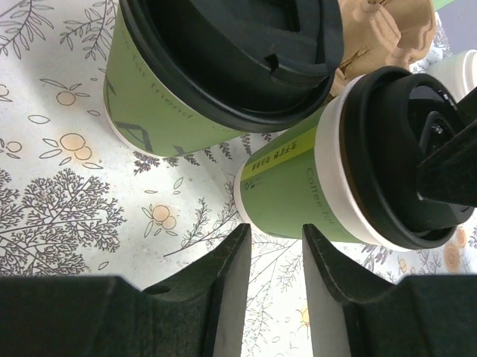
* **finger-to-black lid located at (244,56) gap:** 0.080 m.
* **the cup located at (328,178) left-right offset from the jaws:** Right: 0.022 m.
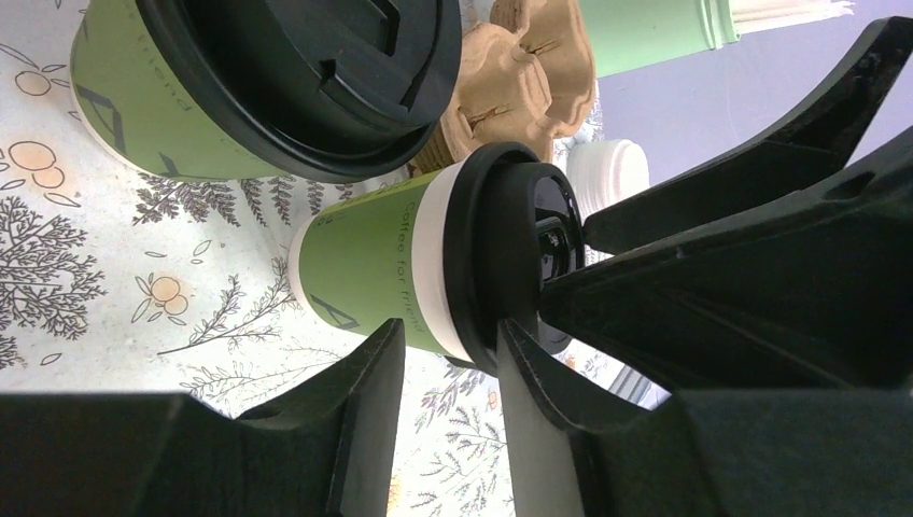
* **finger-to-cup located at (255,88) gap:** 0.087 m.
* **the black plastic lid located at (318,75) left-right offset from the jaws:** Left: 0.026 m.
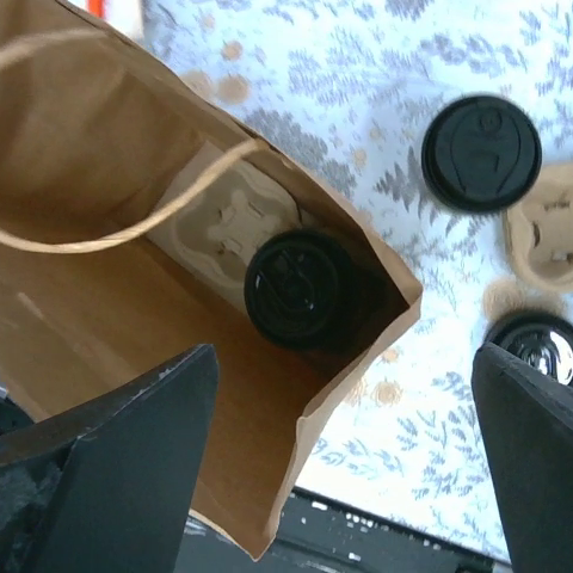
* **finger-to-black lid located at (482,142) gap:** 0.273 m.
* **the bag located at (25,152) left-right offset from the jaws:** Left: 0.187 m.
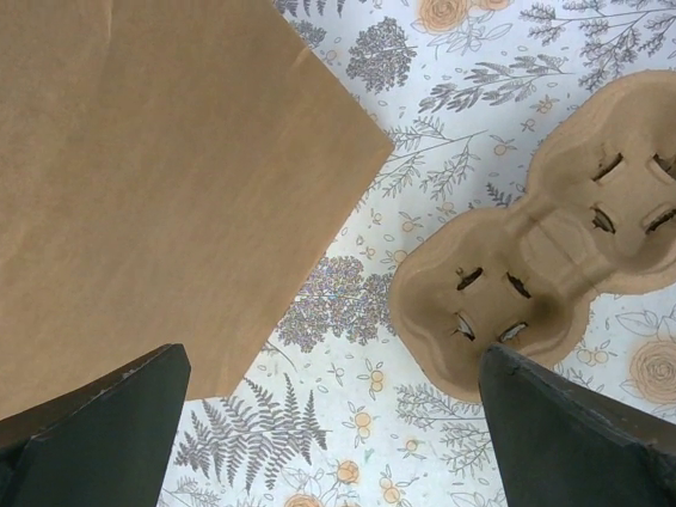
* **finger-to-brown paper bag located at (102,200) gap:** 0.140 m.
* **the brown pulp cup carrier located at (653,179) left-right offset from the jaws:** Right: 0.194 m.
